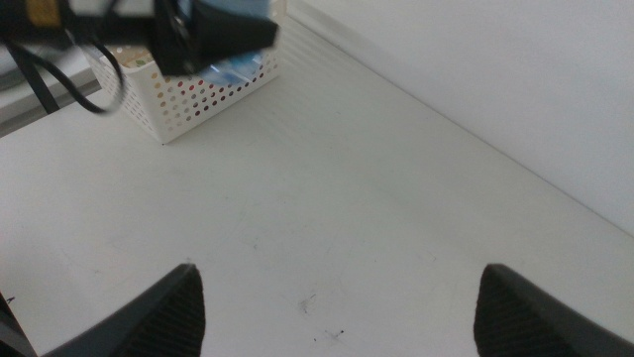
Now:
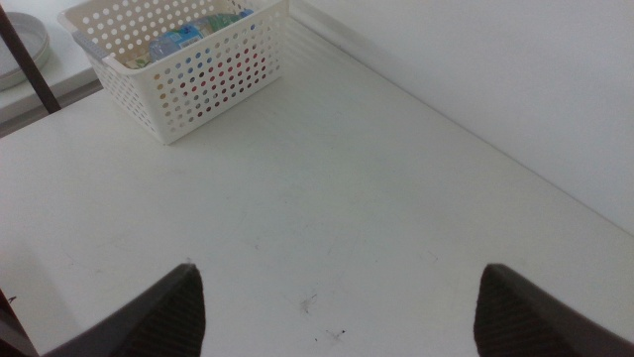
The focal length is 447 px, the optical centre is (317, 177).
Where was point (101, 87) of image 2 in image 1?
[99, 87]
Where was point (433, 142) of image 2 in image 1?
[432, 141]
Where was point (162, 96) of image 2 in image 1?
[160, 95]
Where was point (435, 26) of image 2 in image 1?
[433, 24]
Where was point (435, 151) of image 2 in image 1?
[434, 150]
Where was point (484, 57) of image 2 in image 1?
[483, 55]
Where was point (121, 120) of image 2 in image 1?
[119, 120]
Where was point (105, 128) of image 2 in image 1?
[104, 128]
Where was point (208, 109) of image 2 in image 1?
[205, 108]
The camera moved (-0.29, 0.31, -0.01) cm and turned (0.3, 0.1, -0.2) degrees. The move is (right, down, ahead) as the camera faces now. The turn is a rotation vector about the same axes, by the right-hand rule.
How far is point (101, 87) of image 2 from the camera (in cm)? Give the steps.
Same point in image 1: (99, 87)
Lens distortion: small
Without the rotation = (99, 87) rotated by (-0.3, -0.1, 0.2) degrees = (99, 89)
Shift in x = 99 - 101 = -2 px, too small to triangulate
Estimated depth: about 74.3 cm
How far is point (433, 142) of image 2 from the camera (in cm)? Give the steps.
Same point in image 1: (432, 141)
Lens distortion: small
Without the rotation = (432, 141) rotated by (-0.3, -0.1, 0.2) degrees = (431, 144)
Shift in x = 431 - 433 = -2 px, too small to triangulate
Estimated depth: about 66.5 cm
